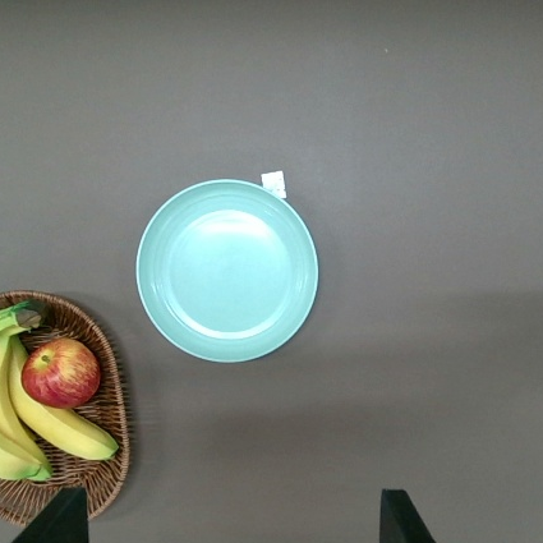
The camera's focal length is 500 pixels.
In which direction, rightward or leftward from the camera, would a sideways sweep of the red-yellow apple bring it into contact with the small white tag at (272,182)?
Rightward.
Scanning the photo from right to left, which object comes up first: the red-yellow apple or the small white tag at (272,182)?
The small white tag.
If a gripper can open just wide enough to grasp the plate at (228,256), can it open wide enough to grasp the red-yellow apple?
Yes.
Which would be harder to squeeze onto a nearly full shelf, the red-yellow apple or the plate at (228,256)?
The plate.
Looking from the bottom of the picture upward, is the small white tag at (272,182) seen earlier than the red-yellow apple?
No.
